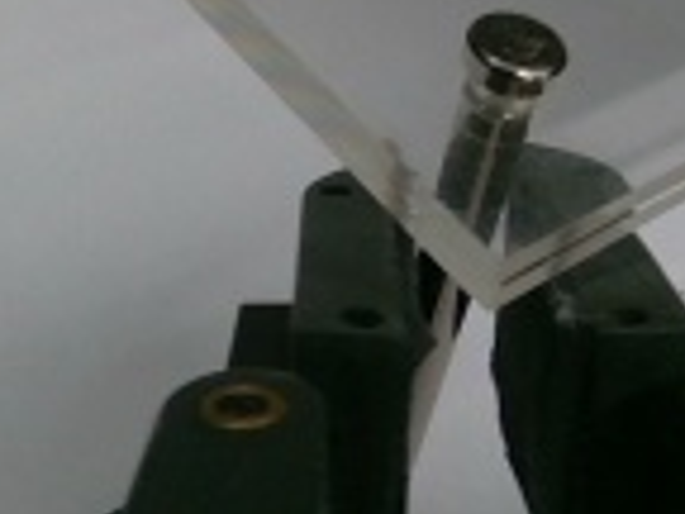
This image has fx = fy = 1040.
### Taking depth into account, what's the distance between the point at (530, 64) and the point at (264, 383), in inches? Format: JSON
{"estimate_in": 1.2}

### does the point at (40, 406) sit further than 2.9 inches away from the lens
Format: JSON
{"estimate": true}

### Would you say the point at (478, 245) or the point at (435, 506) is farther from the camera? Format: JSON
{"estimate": "point at (435, 506)"}

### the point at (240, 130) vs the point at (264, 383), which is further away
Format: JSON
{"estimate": "point at (240, 130)"}

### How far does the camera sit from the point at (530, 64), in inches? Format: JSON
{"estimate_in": 3.1}

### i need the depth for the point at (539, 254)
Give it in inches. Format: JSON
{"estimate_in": 3.3}

